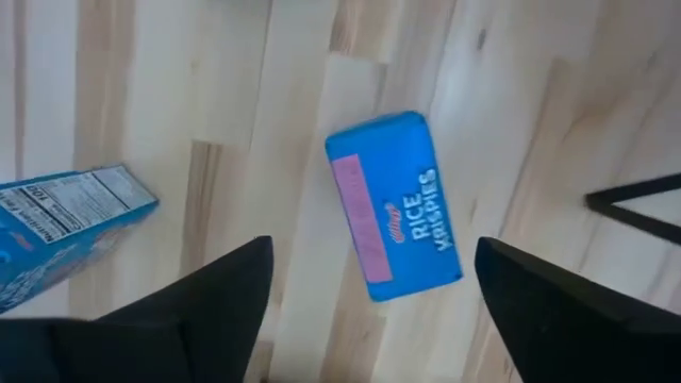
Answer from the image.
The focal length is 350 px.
In the gripper's camera frame, the direction toward the blue box at <381, 153> is up.
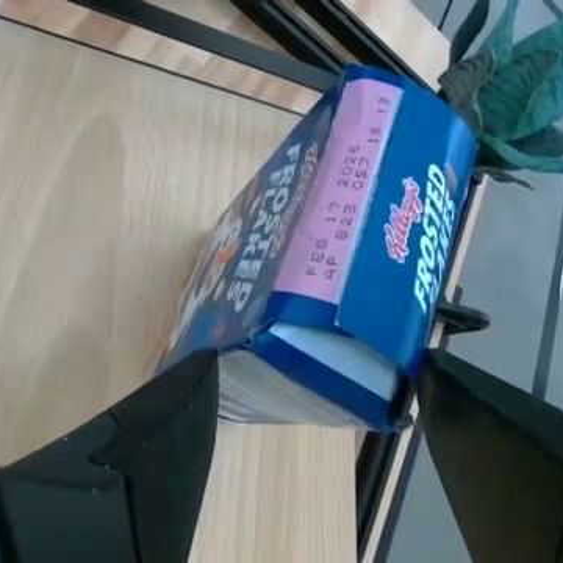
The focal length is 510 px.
In the gripper's camera frame, the direction toward the green plant is up.
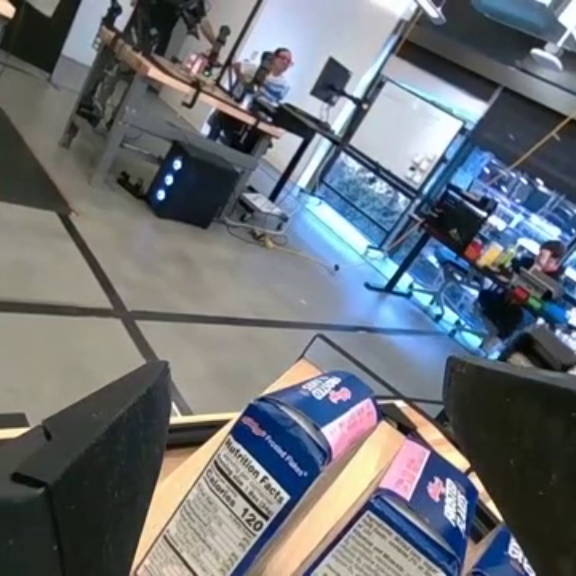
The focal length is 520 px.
In the gripper's camera frame, the direction toward the small blue cardboard cereal box at <309, 421> is down.
